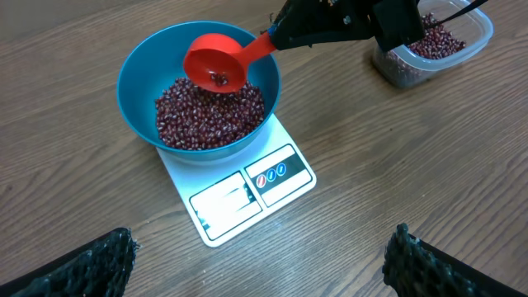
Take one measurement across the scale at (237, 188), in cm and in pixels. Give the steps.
Real size ~ 15.0 cm
Edge pixels: (182, 199), (294, 143)
Size in pixels = sqrt((294 - 182)**2 + (199 - 143)**2) = 125 px
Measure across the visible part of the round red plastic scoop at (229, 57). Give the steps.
Real size ~ 5.7 cm
Edge pixels: (229, 37), (230, 92)
Size in pixels = sqrt((230 - 229)**2 + (92 - 37)**2) = 55 px
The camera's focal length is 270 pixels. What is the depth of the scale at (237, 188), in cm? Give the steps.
Depth = focal length * real size / size in pixels = 270 * 15.0 / 125 = 32.4 cm
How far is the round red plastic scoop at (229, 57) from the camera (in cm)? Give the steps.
Depth = focal length * real size / size in pixels = 270 * 5.7 / 55 = 28.0 cm
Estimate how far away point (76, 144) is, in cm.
34.8
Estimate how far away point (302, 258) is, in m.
0.30
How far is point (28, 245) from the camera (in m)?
0.29
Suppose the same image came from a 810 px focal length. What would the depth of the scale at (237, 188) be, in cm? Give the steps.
Depth = focal length * real size / size in pixels = 810 * 15.0 / 125 = 97.2 cm
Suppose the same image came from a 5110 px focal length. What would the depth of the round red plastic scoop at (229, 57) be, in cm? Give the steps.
Depth = focal length * real size / size in pixels = 5110 * 5.7 / 55 = 529.6 cm
